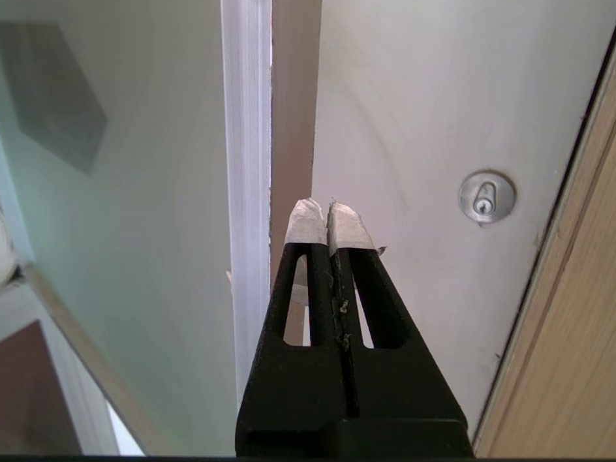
Please report the distance between the lens and pixel (474,354).
Answer:
Approximately 17.9 inches.
Of the two, pixel (374,160) and pixel (583,269), which one is farther back?
Answer:
Pixel (374,160) is the farther one.
What's the z-distance of pixel (515,446) from the camera?
Answer:
11.8 inches from the camera.
Depth of pixel (588,213) from the viewer?
Answer:
That's 9.0 inches.
distance from camera to pixel (568,384)?
Answer:
It's 10.4 inches away.
Tell me how far into the scene pixel (545,215) sits, measured from the camera.
Answer:
14.6 inches, roughly.
Find the real distance, not the image one, between pixel (374,160) and pixel (583,269).
Answer:
Estimated: 9.1 inches.
